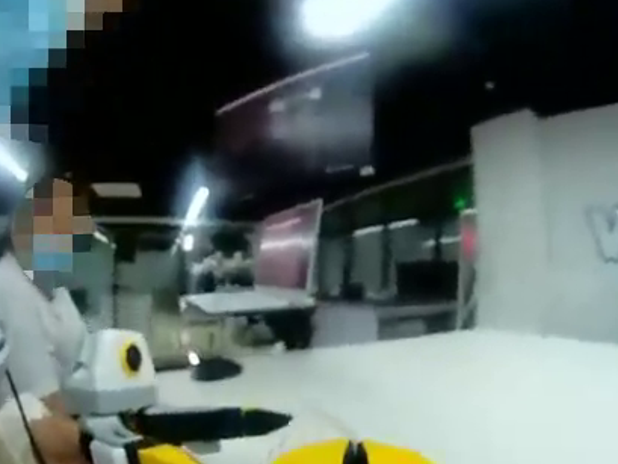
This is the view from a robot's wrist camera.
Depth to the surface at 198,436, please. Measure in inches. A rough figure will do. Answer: 9
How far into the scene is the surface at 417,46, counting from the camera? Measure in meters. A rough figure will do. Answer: 2.33
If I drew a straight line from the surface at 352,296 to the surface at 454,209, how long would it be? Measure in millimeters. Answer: 1596
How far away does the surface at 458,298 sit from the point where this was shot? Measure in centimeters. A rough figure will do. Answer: 283
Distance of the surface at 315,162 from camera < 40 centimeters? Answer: no
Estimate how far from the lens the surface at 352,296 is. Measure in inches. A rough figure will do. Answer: 115
